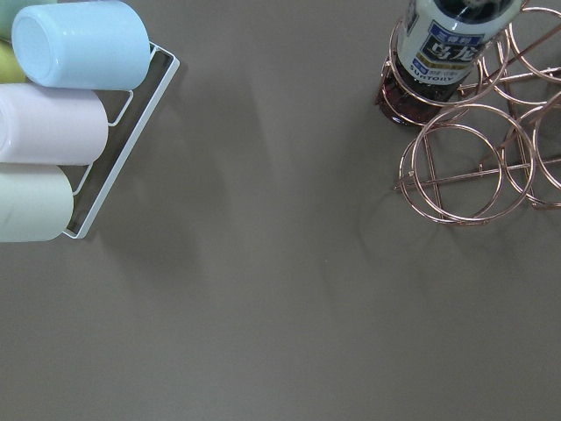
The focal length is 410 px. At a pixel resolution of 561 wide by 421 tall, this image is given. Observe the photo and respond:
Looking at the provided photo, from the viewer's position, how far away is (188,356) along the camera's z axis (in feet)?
1.43

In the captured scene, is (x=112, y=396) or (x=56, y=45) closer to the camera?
(x=56, y=45)

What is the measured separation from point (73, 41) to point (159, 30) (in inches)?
6.60

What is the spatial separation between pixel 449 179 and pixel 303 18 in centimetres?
22.7

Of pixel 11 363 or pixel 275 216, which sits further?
pixel 11 363

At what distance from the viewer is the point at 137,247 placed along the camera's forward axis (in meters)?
0.45

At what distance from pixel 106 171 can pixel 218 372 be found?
25.1 centimetres

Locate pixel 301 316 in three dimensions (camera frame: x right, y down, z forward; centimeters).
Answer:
(2.2, 10.7, 42.3)

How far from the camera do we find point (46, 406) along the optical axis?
453 millimetres

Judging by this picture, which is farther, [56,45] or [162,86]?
[162,86]

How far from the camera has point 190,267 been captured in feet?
1.44

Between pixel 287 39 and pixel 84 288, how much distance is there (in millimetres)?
352

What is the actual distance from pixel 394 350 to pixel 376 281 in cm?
7.0

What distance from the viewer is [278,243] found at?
1.408 ft

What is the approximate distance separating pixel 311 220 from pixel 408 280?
115mm

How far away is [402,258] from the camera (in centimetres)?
41.3

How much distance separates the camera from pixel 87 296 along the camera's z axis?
45.3 centimetres

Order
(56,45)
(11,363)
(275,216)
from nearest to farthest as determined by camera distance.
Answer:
(56,45), (275,216), (11,363)

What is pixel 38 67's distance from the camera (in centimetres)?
30.9

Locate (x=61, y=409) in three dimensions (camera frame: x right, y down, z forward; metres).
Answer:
(-0.244, 0.218, 0.451)

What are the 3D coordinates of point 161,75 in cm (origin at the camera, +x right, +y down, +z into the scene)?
(-13.1, -15.0, 44.7)

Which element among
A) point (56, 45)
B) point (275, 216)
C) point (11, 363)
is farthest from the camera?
point (11, 363)

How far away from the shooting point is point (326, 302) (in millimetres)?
421
